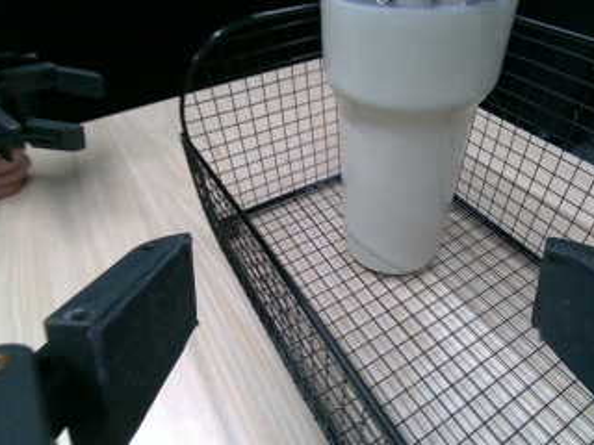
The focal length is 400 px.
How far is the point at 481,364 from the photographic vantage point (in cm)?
25.3

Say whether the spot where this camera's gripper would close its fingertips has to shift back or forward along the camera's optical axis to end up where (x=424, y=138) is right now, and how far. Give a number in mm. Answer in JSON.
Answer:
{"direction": "forward", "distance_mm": 103}

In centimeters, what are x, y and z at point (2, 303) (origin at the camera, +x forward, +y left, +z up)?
(32.7, 22.7, -6.3)

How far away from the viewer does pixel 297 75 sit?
1.960ft

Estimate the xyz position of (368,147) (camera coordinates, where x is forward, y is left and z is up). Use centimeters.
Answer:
(23.1, -4.2, 4.3)

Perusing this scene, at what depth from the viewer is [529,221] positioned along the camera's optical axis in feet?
1.13

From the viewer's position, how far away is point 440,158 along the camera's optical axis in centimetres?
22.7

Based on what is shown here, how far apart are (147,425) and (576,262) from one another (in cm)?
25.2

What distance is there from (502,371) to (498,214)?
0.16 meters

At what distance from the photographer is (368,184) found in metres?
0.25

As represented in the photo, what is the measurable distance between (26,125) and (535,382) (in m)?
0.42

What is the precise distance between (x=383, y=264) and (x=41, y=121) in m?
0.30

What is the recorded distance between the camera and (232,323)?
0.973ft

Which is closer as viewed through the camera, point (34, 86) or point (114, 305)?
point (114, 305)

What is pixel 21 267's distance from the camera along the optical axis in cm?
35.3

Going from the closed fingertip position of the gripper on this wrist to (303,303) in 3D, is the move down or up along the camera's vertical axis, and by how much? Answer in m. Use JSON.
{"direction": "down", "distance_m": 0.029}

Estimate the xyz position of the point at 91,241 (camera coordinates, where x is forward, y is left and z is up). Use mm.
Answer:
(370, 181, -17)

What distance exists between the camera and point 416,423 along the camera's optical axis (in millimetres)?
231

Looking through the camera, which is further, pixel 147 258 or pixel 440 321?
pixel 440 321

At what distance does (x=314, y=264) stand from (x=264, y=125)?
0.784ft

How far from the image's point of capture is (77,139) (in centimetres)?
35.6

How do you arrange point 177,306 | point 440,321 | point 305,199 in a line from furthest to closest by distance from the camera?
point 305,199
point 440,321
point 177,306

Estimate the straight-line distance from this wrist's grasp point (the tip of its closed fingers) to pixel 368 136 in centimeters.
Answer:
12.8

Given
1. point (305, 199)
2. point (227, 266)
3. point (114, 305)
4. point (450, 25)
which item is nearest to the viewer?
point (114, 305)

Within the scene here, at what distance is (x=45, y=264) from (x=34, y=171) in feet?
0.53

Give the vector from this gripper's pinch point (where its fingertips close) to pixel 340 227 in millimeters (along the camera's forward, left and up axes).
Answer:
(246, -23, 2)

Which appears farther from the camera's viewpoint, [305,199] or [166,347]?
[305,199]
